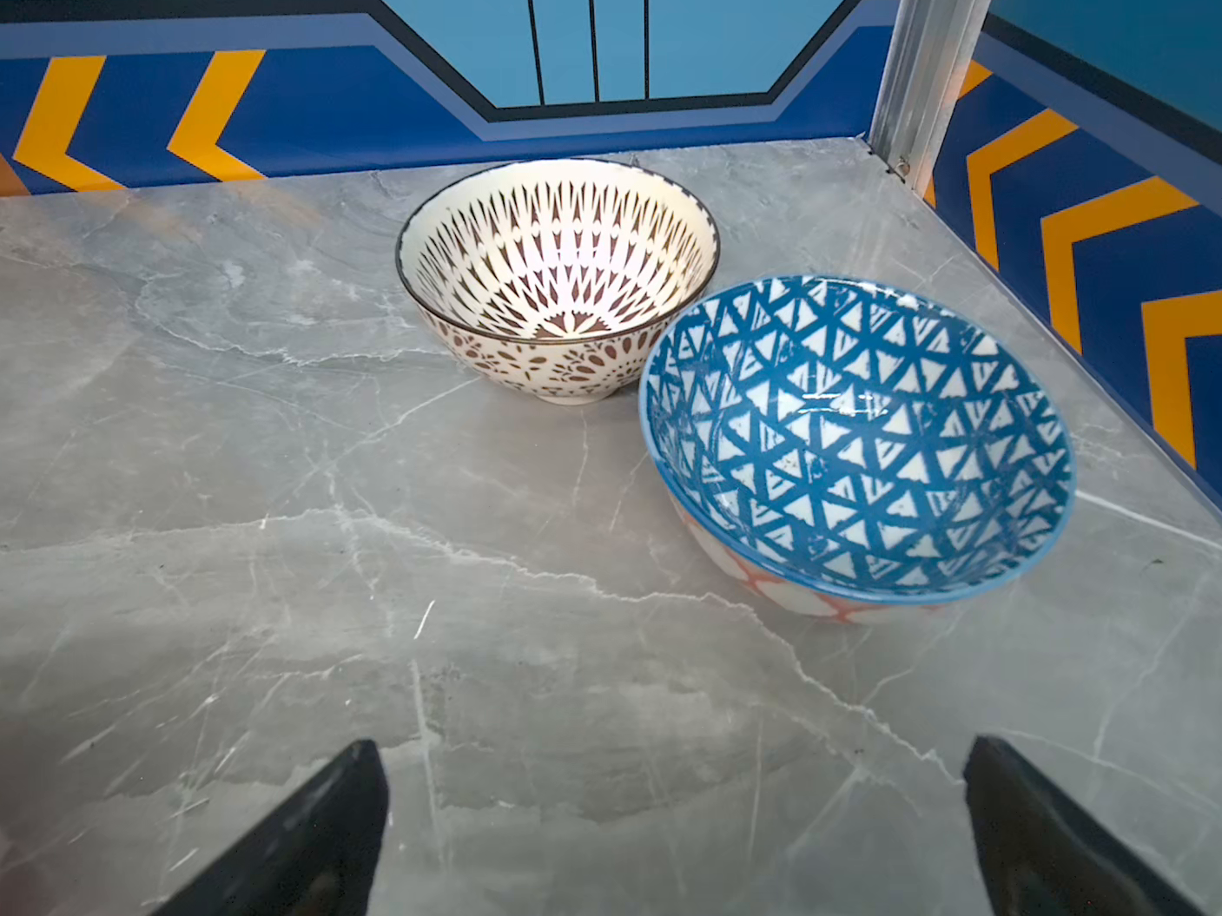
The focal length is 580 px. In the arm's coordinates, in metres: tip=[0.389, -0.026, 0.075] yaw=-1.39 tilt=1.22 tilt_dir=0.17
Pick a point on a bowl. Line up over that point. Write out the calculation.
Bowl: pixel (552, 260)
Going straight down, the gripper lands at: (662, 853)
Gap right in the image ≈ -0.049 m
Gap up in the image ≈ 0.204 m
Image right, in the arm's axes = (cos(yaw), sin(yaw)) = (cos(-1.39), sin(-1.39)) = (0.180, -0.984)
Image up, in the arm's axes = (-sin(yaw), cos(yaw)) = (0.984, 0.180)
Move = gap right × image right + gap up × image up = -0.049 × (0.180, -0.984) + 0.204 × (0.984, 0.180) = (0.192, 0.085) m
New position = tip + move = (0.389, -0.026) + (0.192, 0.085) = (0.581, 0.059) m
Length of the move = √(0.192² + 0.085²) = 0.210 m
Lined up already (within 0.02 m)? 0.210 ≥ 0.02, so no
